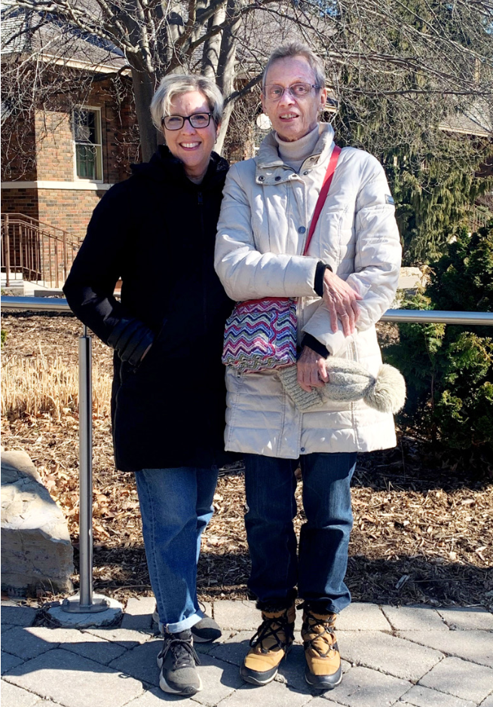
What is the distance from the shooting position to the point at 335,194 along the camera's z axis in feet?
8.13

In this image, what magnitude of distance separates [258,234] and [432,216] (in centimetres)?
1634

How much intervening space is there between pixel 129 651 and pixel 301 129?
1.96m

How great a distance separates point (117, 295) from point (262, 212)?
8991 mm

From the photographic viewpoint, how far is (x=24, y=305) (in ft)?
10.5

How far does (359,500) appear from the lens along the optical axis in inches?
171

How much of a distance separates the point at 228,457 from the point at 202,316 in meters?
0.50

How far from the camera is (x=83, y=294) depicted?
2557mm

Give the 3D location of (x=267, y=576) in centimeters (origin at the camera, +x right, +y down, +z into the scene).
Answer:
(7, 78, 271)

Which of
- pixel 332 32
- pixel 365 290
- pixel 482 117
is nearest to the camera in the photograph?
pixel 365 290

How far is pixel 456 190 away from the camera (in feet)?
61.3

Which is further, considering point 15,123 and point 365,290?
point 15,123

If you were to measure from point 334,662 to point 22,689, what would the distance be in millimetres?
1053

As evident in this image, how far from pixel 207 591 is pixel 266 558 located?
794 mm

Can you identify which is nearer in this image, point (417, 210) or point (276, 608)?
point (276, 608)

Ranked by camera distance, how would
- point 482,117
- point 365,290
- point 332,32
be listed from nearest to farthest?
1. point 365,290
2. point 332,32
3. point 482,117

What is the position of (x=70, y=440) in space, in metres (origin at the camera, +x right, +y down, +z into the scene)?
(-1.26, 0.62, 5.55)

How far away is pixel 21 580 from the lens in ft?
11.0

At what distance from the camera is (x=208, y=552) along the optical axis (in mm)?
3727

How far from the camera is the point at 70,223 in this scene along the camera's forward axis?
1605cm

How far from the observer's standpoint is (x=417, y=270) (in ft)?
59.0

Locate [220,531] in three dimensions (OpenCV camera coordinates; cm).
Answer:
(-13, 92, 399)
